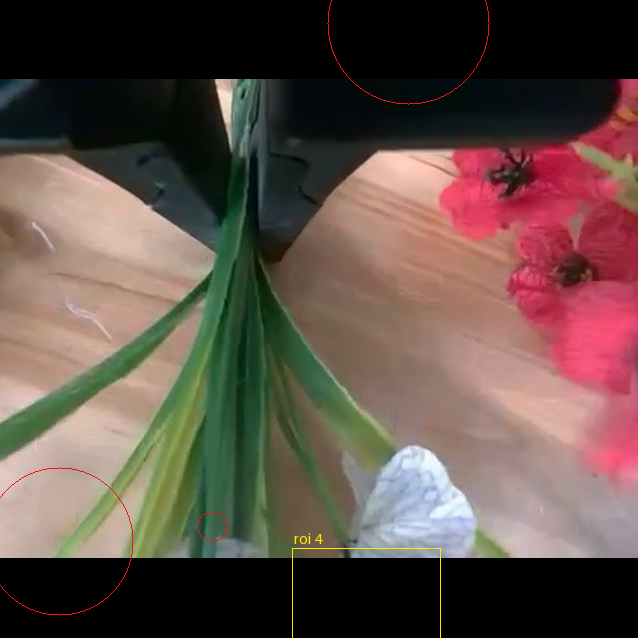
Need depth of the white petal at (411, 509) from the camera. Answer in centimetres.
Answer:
Approximately 8.9 centimeters.
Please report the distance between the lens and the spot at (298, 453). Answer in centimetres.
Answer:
Its depth is about 9.5 centimeters.
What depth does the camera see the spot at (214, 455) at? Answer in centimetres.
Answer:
It's about 8.9 centimeters away.
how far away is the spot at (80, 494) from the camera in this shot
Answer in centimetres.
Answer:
The spot at (80, 494) sits about 8.6 centimeters away.
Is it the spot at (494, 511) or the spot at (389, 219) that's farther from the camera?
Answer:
That would be the spot at (389, 219).
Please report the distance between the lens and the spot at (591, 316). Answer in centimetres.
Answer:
Close to 10.5 centimeters.
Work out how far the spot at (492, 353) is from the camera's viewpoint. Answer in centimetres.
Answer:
Around 11.5 centimeters.
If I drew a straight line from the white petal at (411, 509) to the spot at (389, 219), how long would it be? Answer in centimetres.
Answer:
Approximately 7.4 centimeters.
